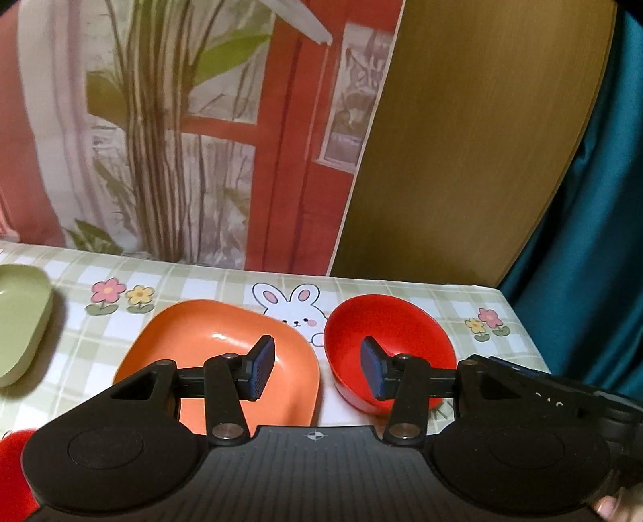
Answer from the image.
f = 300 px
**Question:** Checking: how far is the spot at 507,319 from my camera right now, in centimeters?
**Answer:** 36.8

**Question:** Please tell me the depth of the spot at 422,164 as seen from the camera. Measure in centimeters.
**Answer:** 33.0

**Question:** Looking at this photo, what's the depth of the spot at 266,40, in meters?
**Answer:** 0.202

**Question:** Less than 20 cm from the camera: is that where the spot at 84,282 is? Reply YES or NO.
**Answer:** NO

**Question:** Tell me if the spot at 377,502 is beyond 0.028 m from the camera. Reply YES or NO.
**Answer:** YES

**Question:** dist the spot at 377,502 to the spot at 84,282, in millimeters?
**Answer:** 346

